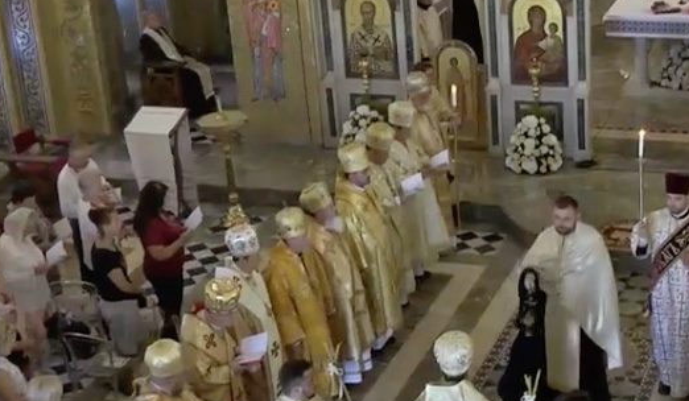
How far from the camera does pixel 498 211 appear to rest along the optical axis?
511 inches

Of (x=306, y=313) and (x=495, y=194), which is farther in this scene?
(x=495, y=194)

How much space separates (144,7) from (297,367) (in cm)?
1160

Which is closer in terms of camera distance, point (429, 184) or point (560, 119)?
point (429, 184)

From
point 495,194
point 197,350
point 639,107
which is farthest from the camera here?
point 639,107

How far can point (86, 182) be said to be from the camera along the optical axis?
35.5 feet

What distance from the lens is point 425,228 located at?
11.8 meters

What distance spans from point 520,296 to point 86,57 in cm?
806

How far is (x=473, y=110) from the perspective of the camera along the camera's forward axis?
14.4 metres

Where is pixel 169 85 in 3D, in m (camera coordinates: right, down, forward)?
(-1.93, -1.28, 16.04)

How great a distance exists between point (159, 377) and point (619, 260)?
5.51 metres

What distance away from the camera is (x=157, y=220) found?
33.6 feet

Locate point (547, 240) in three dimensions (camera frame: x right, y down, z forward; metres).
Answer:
(1.32, 0.26, 9.17)

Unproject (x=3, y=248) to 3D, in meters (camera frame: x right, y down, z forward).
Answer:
(-2.37, 0.34, 10.12)

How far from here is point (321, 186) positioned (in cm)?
977

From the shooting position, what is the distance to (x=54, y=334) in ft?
36.5

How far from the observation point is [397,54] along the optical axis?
1438 cm

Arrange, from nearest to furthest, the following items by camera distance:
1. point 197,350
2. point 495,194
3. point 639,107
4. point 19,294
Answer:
point 197,350
point 19,294
point 495,194
point 639,107

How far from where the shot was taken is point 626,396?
32.3 feet

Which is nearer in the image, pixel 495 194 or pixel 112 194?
pixel 112 194

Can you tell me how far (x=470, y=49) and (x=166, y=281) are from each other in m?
5.08

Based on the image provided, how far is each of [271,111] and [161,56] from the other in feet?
5.56

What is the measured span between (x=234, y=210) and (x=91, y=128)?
6.27 metres
